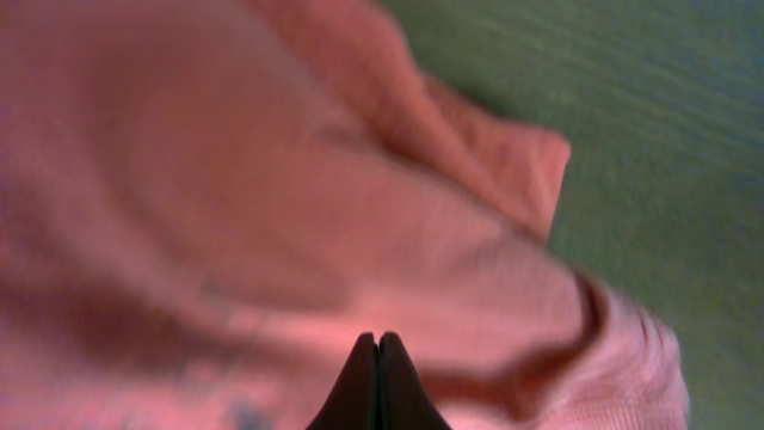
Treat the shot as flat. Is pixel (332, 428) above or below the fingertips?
Below.
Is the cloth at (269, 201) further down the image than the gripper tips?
No.
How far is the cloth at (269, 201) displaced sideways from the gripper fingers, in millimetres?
Left 44 mm.
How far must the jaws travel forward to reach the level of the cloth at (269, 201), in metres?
About 0.067 m.
